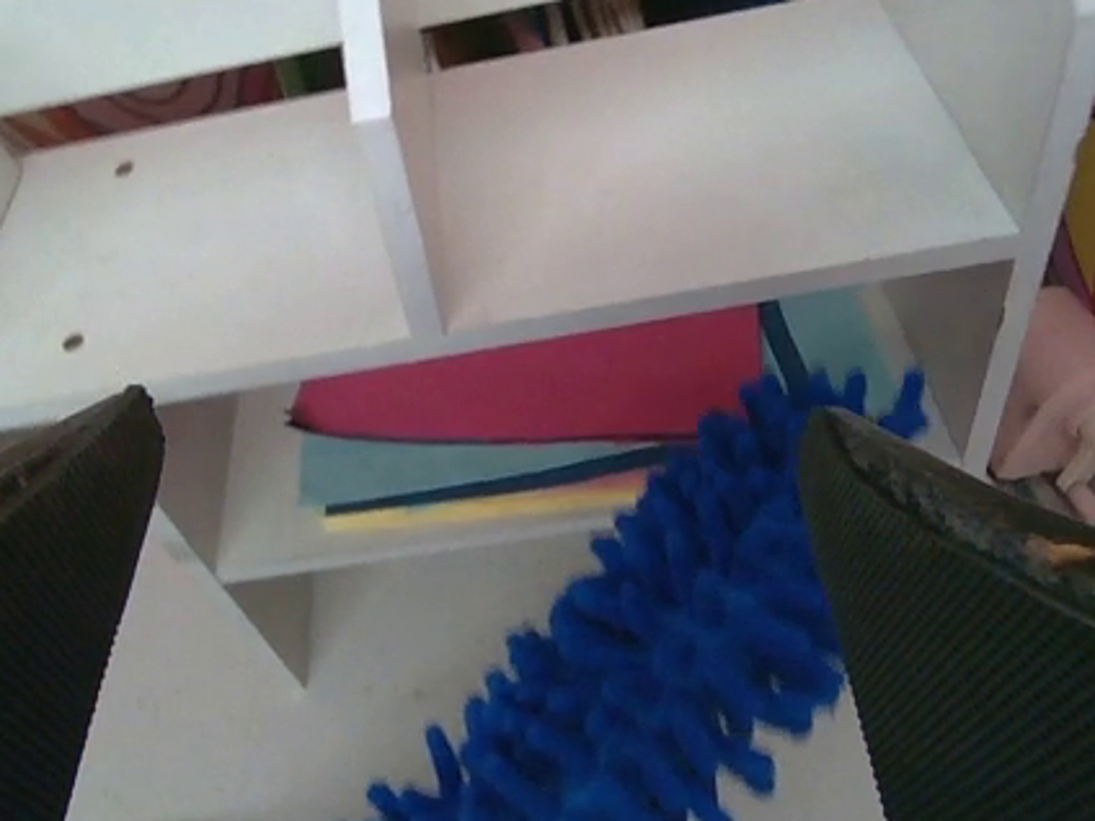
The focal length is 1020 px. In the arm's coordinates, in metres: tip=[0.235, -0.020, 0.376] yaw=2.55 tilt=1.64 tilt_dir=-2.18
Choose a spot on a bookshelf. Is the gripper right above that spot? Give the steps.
Bookshelf: at (879, 135)
Going straight down, the gripper lands at: (590, 748)
Error right in the picture ~ 0.114 m
Error up in the picture ~ 0.197 m
Picture right, in the arm's axes = (cos(yaw), sin(yaw)) = (cos(2.55), sin(2.55)) = (-0.830, 0.558)
Picture up, in the arm's axes = (-sin(yaw), cos(yaw)) = (-0.558, -0.830)
Move = error right * picture right + error up * picture up = 0.114 * (-0.830, 0.558) + 0.197 * (-0.558, -0.830) = (-0.205, -0.100) m
Goal = tip + move = (0.235, -0.020) + (-0.205, -0.100) = (0.030, -0.120) m
Length of the move = sqrt((-0.205)**2 + (-0.100)**2) = 0.228 m
Lined up (within 0.02 m)? 0.228 >= 0.02, so no
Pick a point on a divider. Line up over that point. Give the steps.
Divider: at (391, 99)
Going straight down, the gripper lands at: (590, 748)
Error right in the picture ~ -0.032 m
Error up in the picture ~ 0.132 m
Picture right, in the arm's axes = (cos(yaw), sin(yaw)) = (cos(2.55), sin(2.55)) = (-0.830, 0.558)
Picture up, in the arm's axes = (-sin(yaw), cos(yaw)) = (-0.558, -0.830)
Move = error right * picture right + error up * picture up = -0.032 * (-0.830, 0.558) + 0.132 * (-0.558, -0.830) = (-0.047, -0.127) m
Goal = tip + move = (0.235, -0.020) + (-0.047, -0.127) = (0.188, -0.147) m
Length of the move = sqrt((-0.047)**2 + (-0.127)**2) = 0.135 m
Lined up to begin with (within 0.02 m)? 0.135 >= 0.02, so no
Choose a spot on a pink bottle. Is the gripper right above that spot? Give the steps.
Pink bottle: at (1067, 414)
Going straight down, the gripper lands at: (590, 748)
Error right in the picture ~ 0.221 m
Error up in the picture ~ 0.215 m
Picture right, in the arm's axes = (cos(yaw), sin(yaw)) = (cos(2.55), sin(2.55)) = (-0.830, 0.558)
Picture up, in the arm's axes = (-sin(yaw), cos(yaw)) = (-0.558, -0.830)
Move = error right * picture right + error up * picture up = 0.221 * (-0.830, 0.558) + 0.215 * (-0.558, -0.830) = (-0.303, -0.055) m
Goal = tip + move = (0.235, -0.020) + (-0.303, -0.055) = (-0.068, -0.075) m
Length of the move = sqrt((-0.303)**2 + (-0.055)**2) = 0.308 m
Lined up (within 0.02 m)? 0.308 >= 0.02, so no
